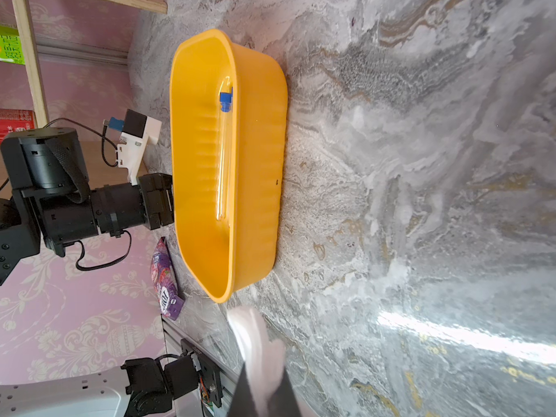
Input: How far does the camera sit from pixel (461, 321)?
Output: 6.6 in
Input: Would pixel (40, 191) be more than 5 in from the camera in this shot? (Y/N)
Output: Y
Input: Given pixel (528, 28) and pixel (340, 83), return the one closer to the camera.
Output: Pixel (528, 28)
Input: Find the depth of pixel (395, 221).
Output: 7.6 in
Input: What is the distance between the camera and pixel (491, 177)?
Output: 5.9 in
